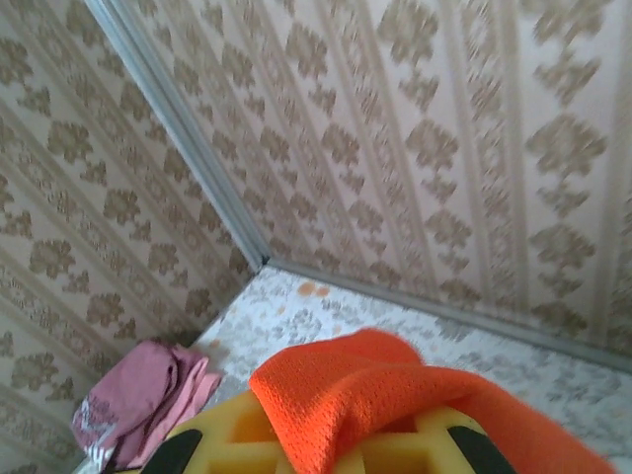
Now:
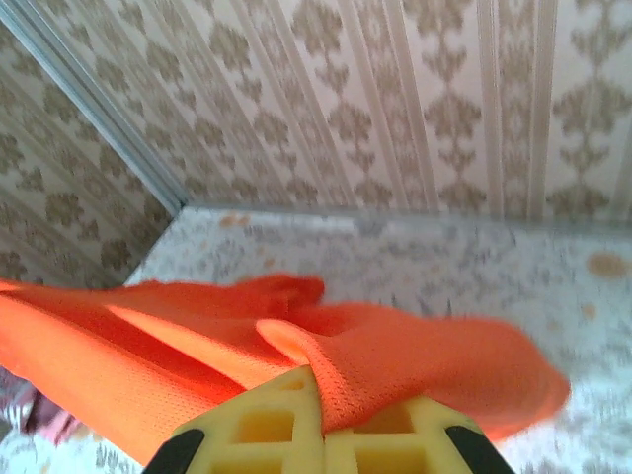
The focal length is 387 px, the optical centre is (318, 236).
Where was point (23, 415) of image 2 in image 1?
[105, 458]
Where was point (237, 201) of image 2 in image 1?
[317, 269]
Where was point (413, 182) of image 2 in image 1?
[505, 293]
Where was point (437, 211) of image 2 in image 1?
[527, 324]
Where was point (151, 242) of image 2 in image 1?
[231, 294]
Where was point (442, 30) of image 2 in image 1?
[565, 171]
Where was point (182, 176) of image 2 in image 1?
[268, 235]
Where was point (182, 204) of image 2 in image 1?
[263, 261]
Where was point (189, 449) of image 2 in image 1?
on the gripper
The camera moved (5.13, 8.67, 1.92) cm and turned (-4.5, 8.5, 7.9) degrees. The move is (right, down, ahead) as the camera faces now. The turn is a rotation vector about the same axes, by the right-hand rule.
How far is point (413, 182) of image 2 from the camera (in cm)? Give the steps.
Same point in image 1: (505, 293)
Lens distortion: small
With the camera's turn undone = (505, 293) rotated by (4.5, -8.5, -7.9) degrees = (441, 239)
Parallax in y = 239 - 182 = 57 px
Pixels from centre = 239 - 236 = 3 px
Depth = (focal length * move down - pixels from centre * move ahead) / parallax = (387 * 8.67 - 3 * 1.92) / 57 = (3355.29 - 5.76) / 57 = 3349.53 / 57 = 58.8 cm
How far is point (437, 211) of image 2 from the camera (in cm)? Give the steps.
Same point in image 1: (527, 324)
Lens distortion: small
With the camera's turn undone = (527, 324) rotated by (4.5, -8.5, -7.9) degrees = (463, 265)
Parallax in y = 265 - 211 = 54 px
Pixels from centre = 265 - 236 = 29 px
Depth = (focal length * move down - pixels from centre * move ahead) / parallax = (387 * 8.67 - 29 * 1.92) / 54 = (3355.29 - 55.68) / 54 = 3299.61 / 54 = 61.1 cm
